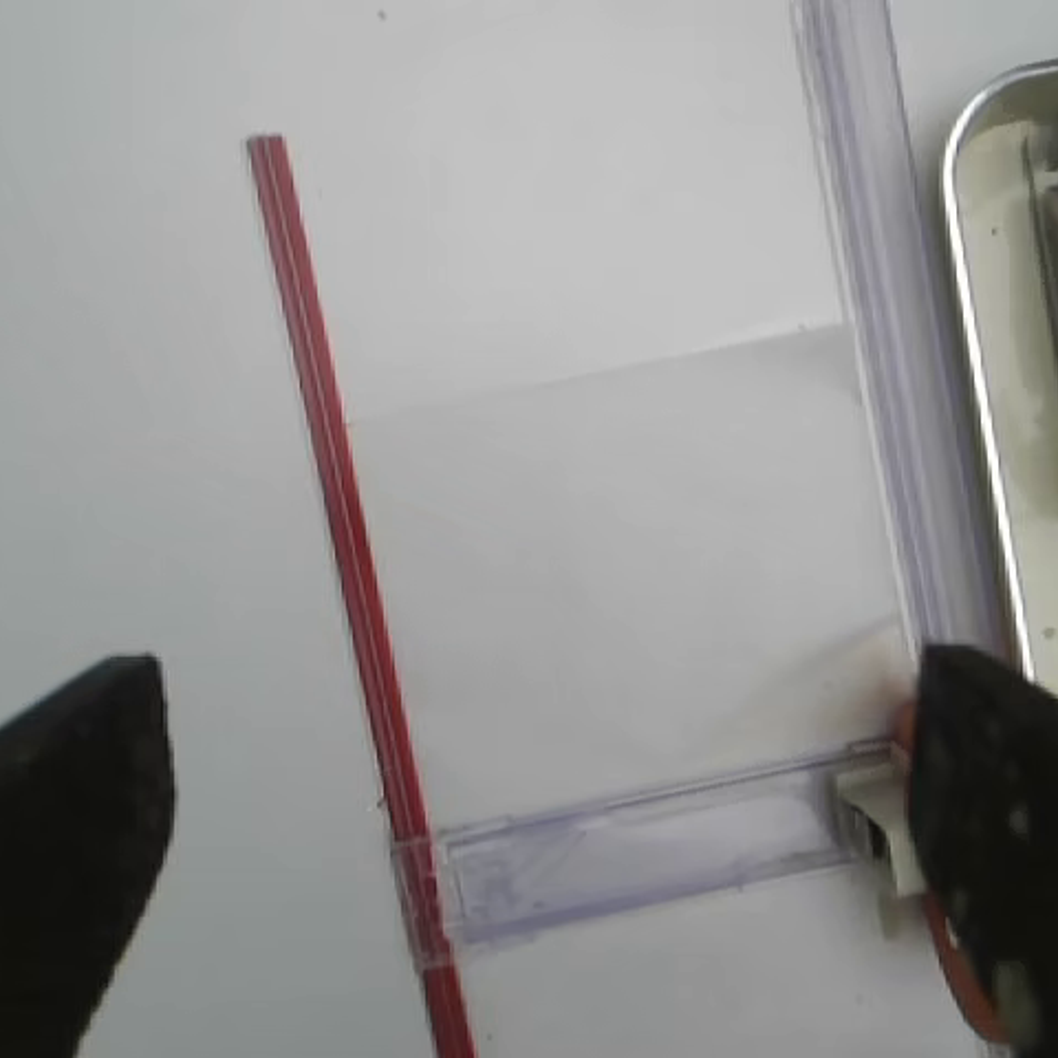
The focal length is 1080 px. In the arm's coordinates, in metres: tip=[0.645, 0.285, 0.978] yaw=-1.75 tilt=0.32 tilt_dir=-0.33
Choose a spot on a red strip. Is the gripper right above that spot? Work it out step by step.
Red strip: at (265, 148)
Where the gripper would land: (501, 530)
Error right in the picture ≈ -0.066 m
Error up in the picture ≈ 0.112 m
Picture right, in the arm's axes = (cos(yaw), sin(yaw)) = (cos(-1.75), sin(-1.75)) = (-0.178, -0.984)
Picture up, in the arm's axes = (-sin(yaw), cos(yaw)) = (0.984, -0.178)
Move = error right · picture right + error up · picture up = -0.066 · (-0.178, -0.984) + 0.112 · (0.984, -0.178) = (0.122, 0.045) m
Goal = tip + move = (0.645, 0.285) + (0.122, 0.045) = (0.767, 0.330) m
Length of the move = √(0.122² + 0.045²) = 0.130 m
Lined up (within 0.02 m)? 0.130 ≥ 0.02, so no
